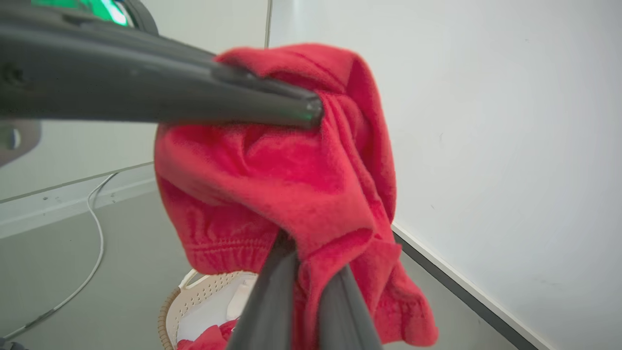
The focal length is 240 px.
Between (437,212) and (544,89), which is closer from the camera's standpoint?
(544,89)

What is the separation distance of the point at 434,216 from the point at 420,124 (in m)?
0.220

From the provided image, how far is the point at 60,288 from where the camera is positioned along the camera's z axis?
418 millimetres

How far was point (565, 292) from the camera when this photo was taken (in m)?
0.434

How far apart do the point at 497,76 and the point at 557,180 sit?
21.6cm

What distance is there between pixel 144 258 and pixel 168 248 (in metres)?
0.049

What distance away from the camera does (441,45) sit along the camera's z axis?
0.459 m

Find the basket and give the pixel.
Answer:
(194,296)

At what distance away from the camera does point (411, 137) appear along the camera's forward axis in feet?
1.800

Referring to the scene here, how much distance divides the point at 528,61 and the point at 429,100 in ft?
0.558

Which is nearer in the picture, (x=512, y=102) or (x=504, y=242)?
(x=512, y=102)

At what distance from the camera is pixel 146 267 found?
491mm

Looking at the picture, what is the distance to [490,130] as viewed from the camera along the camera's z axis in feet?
1.450

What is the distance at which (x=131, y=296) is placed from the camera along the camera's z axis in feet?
1.431

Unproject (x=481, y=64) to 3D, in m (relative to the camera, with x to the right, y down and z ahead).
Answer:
(0.320, -0.240, 0.422)

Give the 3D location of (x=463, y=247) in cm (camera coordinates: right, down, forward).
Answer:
(35.9, 12.5, 54.0)

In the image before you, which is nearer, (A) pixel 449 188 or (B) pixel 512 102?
(B) pixel 512 102

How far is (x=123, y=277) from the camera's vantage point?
46.2 cm
